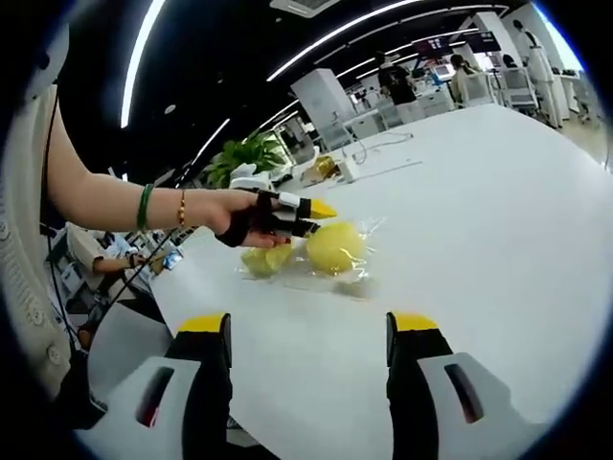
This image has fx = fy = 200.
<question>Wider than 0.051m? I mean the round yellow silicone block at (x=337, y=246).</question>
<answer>Yes</answer>
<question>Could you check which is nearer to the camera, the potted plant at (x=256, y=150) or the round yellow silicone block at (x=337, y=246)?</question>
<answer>I'd say the round yellow silicone block.</answer>
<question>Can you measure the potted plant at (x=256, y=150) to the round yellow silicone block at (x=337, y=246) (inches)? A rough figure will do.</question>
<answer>My estimate is 28in.</answer>
